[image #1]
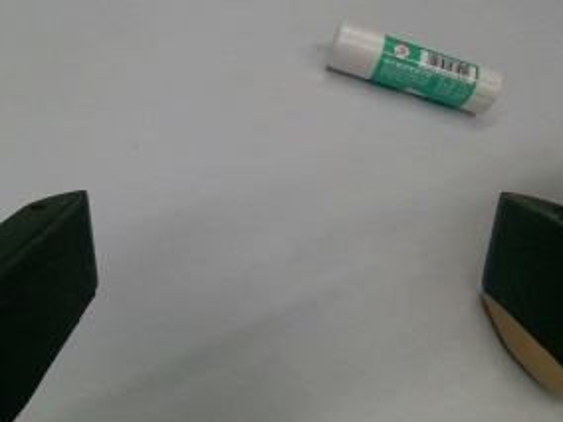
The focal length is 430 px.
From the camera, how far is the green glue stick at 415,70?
24.0 cm
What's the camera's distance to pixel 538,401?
18.0 cm
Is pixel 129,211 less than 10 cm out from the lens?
No
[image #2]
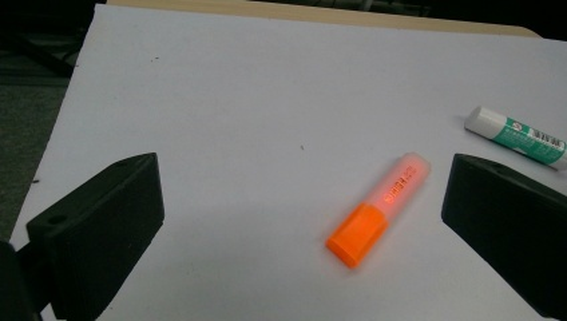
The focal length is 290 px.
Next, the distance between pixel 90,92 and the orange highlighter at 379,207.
24.5 cm
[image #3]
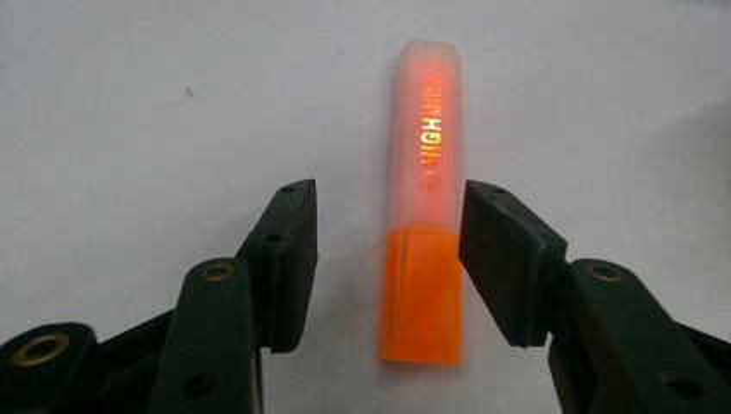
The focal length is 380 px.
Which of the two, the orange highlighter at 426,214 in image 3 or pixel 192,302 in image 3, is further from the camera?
The orange highlighter at 426,214 in image 3
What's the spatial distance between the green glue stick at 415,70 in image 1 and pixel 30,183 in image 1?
20.2 cm
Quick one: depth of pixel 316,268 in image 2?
18.0 cm
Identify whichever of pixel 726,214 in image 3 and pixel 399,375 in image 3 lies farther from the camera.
Pixel 726,214 in image 3
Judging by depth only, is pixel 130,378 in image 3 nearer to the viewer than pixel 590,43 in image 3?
Yes
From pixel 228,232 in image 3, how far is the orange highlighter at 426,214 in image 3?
6.8 cm
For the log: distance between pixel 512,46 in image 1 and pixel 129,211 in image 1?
29.0 cm
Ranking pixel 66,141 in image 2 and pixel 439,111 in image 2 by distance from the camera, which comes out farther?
Pixel 439,111 in image 2
